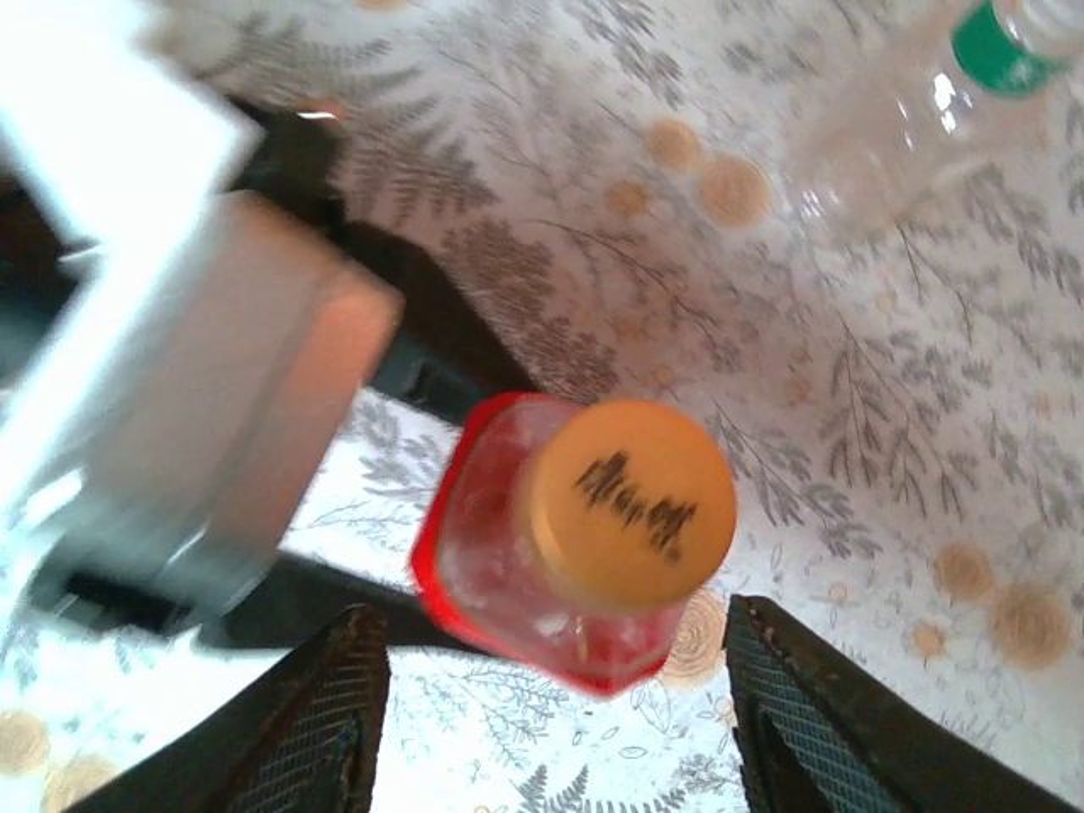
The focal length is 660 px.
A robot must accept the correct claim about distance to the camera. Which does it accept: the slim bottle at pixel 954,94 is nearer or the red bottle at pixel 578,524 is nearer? The red bottle is nearer.
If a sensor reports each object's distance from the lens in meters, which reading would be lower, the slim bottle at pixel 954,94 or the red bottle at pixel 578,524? The red bottle.
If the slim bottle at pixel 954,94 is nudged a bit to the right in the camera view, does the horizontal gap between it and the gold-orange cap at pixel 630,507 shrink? No.
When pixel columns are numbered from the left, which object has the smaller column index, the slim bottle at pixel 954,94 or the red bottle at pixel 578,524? The red bottle.
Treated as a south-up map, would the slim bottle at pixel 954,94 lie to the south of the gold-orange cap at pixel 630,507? Yes.
